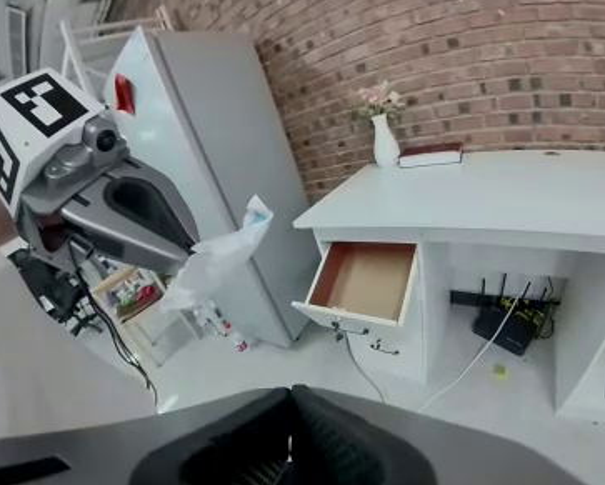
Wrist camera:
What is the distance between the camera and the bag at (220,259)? 0.18 m.
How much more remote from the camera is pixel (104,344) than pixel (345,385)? 1.09 m.
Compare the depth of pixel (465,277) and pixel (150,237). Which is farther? Pixel (465,277).
